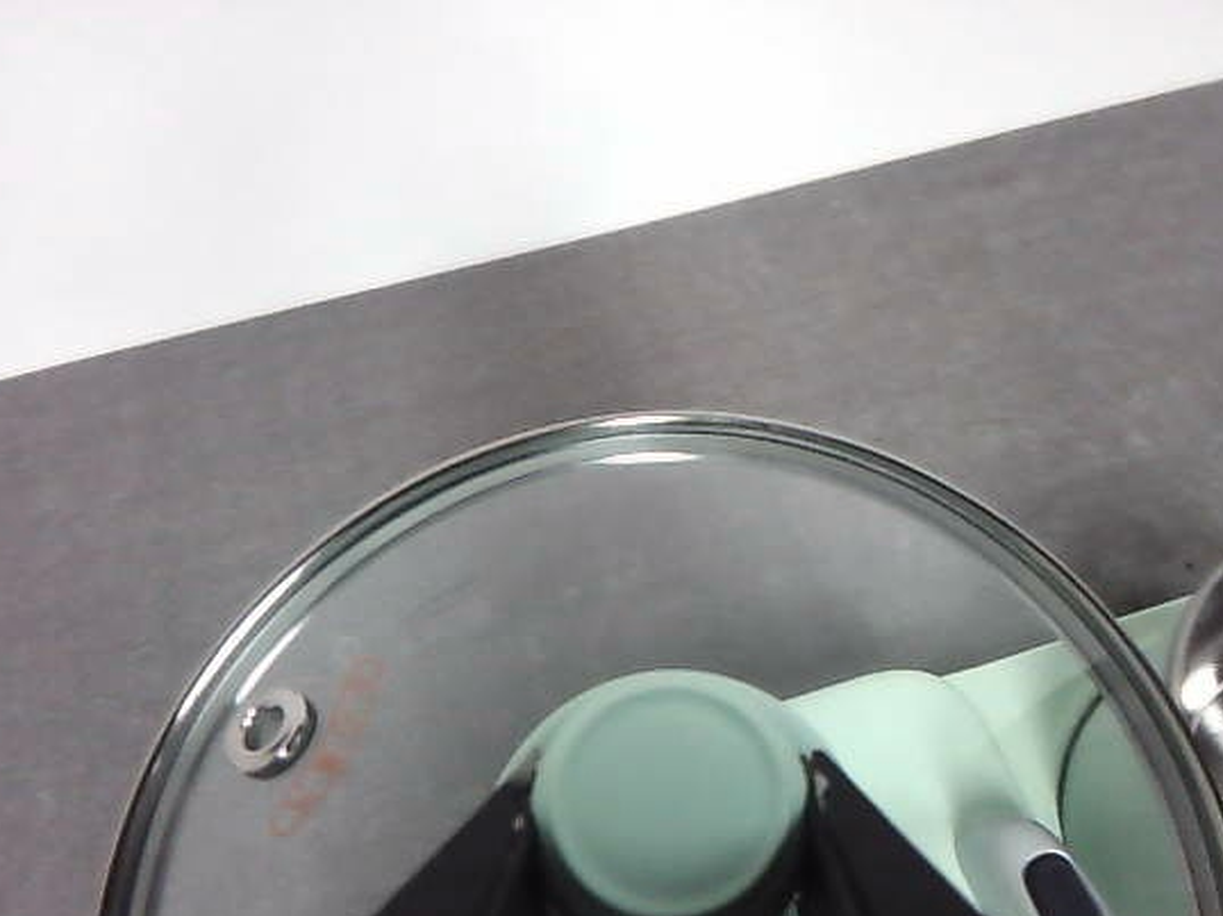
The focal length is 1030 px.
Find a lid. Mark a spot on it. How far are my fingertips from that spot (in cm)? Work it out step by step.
Where the fingertips would meet: at (680, 794), depth ~ 12.3 cm
Lid: at (414, 717), depth ~ 16.8 cm
Ahead = object depth - fingertip depth = 16.8 - 12.3 = 4.5 cm
Right of the fingertips ~ -4.3 cm
Down from the fingertips ~ -0.2 cm
Distance = sqrt(ahead**2 + right**2 + down**2) = sqrt(4.5**2 + (-4.3)**2 + (-0.2)**2) = 6.2 cm
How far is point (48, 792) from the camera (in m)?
0.41
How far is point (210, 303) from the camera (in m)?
0.52
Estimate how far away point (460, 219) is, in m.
0.53
